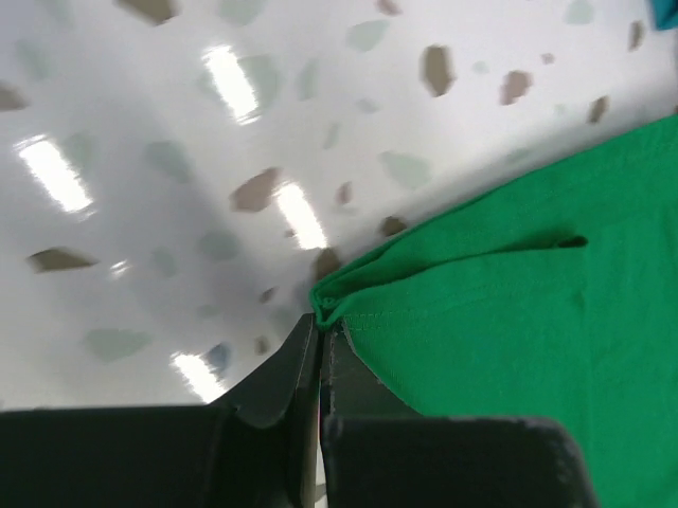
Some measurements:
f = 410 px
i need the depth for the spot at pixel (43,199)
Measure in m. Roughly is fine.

0.13 metres

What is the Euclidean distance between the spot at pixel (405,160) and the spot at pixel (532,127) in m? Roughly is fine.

0.06 metres

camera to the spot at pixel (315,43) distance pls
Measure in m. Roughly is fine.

0.15 metres

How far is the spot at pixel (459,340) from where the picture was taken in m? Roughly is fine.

0.19 metres

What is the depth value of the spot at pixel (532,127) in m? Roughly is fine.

0.18 metres

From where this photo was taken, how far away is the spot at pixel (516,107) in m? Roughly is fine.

0.18 metres

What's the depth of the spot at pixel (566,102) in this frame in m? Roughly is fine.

0.19 metres

